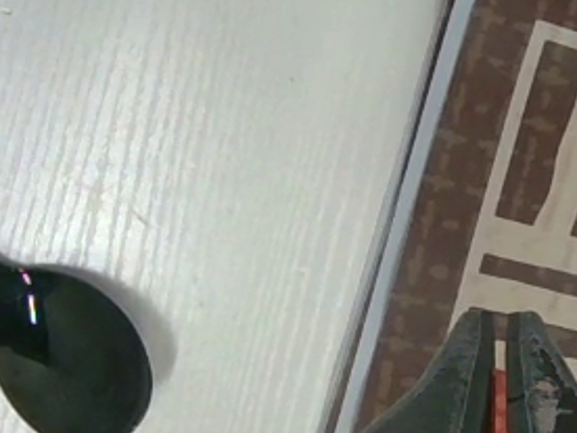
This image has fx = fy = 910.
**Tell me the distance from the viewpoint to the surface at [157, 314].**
0.279 m.

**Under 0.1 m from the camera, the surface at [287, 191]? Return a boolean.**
False

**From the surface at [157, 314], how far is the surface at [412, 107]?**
0.095 m.

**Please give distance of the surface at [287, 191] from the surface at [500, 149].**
0.064 m.

